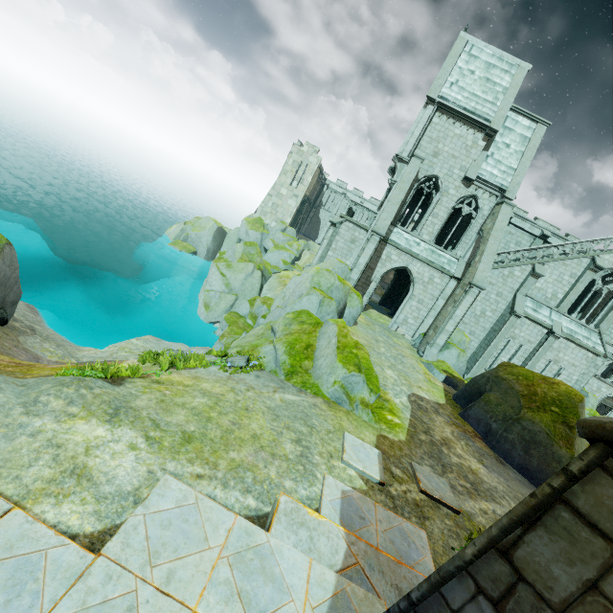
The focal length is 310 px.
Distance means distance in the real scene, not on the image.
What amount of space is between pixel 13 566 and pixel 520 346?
28.6m

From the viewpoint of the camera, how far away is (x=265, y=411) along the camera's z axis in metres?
7.03

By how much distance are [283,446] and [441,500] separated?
3.92 m

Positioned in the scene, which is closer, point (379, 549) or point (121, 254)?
point (379, 549)

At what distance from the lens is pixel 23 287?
22.1m

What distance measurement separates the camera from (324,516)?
4902mm

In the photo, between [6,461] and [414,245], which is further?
[414,245]

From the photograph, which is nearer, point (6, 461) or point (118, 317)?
point (6, 461)

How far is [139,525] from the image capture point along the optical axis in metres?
3.58

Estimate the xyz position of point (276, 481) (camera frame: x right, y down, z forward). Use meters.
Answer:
(-0.53, 3.05, 5.34)

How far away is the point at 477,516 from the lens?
7410mm

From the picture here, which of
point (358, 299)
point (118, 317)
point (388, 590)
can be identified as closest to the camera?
point (388, 590)

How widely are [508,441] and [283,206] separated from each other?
4253 cm

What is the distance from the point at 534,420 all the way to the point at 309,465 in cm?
1050

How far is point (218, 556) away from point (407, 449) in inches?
257

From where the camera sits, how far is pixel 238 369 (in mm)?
8430

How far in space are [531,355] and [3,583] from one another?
28.6m

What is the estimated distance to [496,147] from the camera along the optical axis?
22.5 metres

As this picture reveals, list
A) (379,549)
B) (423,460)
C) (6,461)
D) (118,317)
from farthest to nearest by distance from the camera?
1. (118,317)
2. (423,460)
3. (379,549)
4. (6,461)

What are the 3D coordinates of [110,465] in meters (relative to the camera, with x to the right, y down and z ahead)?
(-2.70, 2.20, 4.23)

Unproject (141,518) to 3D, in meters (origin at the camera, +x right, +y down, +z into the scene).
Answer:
(-1.97, 2.53, 3.66)

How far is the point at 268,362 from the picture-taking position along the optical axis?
11688mm

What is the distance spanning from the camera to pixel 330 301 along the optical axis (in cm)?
1488
